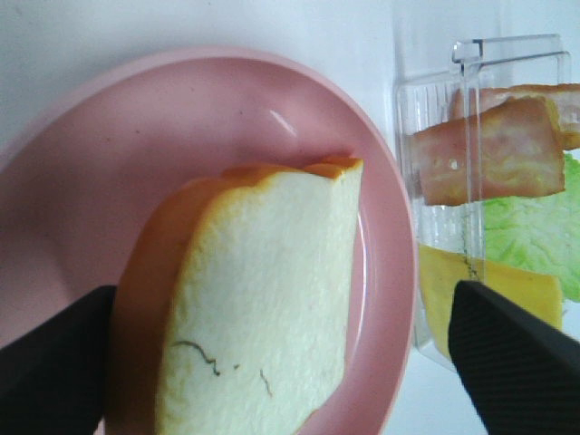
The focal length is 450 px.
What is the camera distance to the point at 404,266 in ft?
0.790

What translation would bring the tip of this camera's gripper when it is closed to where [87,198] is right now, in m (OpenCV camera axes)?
(-0.064, -0.031, 0.023)

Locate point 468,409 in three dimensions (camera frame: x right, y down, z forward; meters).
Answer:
(0.146, 0.170, 0.364)

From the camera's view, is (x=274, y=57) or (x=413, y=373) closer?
(x=274, y=57)

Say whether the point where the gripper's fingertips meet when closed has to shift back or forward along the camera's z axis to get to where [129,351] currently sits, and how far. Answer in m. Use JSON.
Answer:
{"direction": "back", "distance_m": 0.022}

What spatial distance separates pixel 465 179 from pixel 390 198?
0.145 feet

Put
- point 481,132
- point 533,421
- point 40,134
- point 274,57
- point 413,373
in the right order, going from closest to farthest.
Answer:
1. point 533,421
2. point 40,134
3. point 274,57
4. point 481,132
5. point 413,373

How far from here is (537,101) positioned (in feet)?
0.644

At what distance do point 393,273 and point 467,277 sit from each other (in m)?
0.046

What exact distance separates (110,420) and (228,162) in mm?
102

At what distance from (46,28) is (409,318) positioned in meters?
0.210

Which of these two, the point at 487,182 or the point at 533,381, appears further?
the point at 487,182

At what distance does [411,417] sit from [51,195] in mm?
278

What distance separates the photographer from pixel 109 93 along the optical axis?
0.433ft

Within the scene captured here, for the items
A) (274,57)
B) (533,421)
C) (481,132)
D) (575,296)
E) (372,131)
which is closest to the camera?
(533,421)

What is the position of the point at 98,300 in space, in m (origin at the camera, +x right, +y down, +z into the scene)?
(-0.045, 0.024, 0.106)

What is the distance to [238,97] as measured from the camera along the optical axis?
172 millimetres

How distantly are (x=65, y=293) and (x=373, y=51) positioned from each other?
193 mm

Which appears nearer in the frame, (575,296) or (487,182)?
(487,182)

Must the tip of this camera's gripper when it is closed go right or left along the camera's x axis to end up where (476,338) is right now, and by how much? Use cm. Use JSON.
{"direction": "right", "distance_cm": 4.5}

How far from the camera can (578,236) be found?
33.1cm

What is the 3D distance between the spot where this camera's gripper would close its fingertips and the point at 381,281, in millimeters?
136

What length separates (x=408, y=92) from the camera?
0.270 meters

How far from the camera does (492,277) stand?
0.245 metres

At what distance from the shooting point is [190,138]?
166mm

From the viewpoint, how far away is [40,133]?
0.396ft

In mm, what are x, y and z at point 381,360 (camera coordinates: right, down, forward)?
(49, 86, 239)
